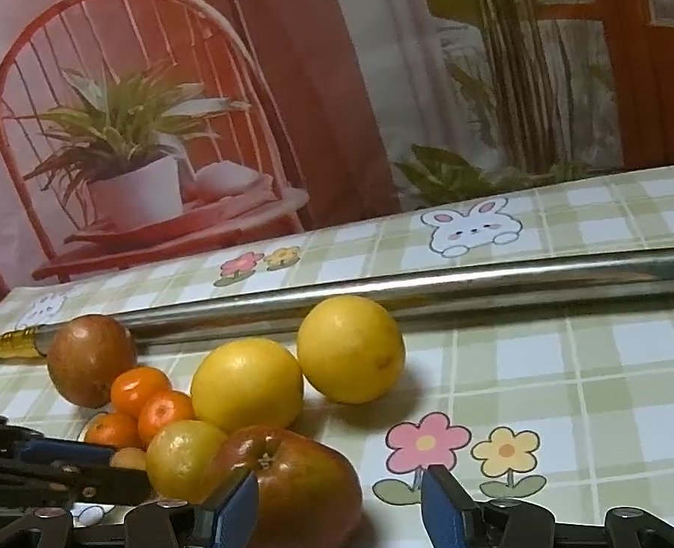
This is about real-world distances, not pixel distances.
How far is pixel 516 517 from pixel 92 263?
2.680ft

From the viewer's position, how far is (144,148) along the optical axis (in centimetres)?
68.9

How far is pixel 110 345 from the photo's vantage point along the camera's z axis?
35.0 centimetres

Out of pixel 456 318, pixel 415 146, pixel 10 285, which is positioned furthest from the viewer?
pixel 10 285

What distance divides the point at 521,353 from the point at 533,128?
413mm

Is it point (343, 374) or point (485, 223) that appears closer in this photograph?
point (343, 374)

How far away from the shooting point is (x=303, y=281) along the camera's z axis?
42.8 cm

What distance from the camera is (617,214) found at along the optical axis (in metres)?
0.377

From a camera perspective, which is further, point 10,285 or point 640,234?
point 10,285

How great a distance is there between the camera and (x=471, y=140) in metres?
0.639

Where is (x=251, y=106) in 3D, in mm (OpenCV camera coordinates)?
(-102, -204, 650)

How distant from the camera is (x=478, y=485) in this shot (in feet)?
0.736

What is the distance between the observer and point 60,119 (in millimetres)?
672

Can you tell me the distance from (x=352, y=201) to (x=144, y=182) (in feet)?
0.914

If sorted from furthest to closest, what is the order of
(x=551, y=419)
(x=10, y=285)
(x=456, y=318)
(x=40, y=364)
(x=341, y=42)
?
1. (x=10, y=285)
2. (x=341, y=42)
3. (x=40, y=364)
4. (x=456, y=318)
5. (x=551, y=419)

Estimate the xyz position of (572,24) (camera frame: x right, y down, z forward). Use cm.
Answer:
(25.6, -28.4, 53.8)

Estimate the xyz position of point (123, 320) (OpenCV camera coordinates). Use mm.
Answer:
(-166, 33, 411)

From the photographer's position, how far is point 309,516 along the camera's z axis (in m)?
0.192

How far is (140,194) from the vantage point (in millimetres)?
725

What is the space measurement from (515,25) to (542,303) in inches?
15.59

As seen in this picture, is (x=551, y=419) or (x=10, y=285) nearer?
(x=551, y=419)

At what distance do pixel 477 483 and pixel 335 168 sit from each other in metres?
0.515

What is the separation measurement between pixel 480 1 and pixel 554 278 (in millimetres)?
395
